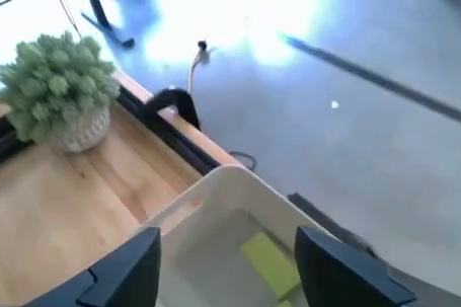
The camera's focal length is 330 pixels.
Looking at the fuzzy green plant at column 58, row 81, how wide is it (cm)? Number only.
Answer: 13.1
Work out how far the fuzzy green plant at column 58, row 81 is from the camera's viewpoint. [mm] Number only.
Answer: 369
